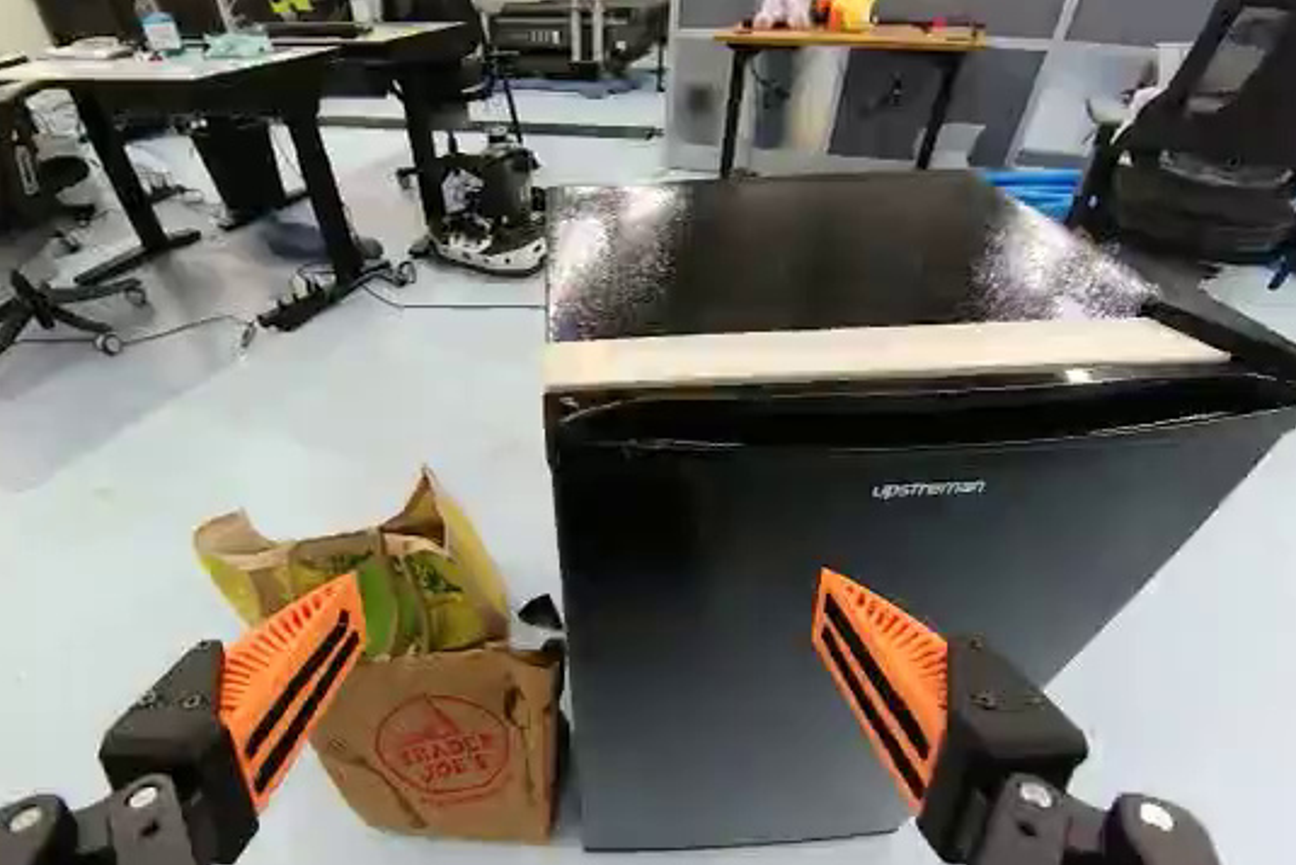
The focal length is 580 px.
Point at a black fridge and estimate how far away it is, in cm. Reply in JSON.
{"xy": [885, 379], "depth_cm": 32.9}
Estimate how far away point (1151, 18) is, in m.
2.19
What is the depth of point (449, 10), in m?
2.14
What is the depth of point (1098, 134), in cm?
156.1
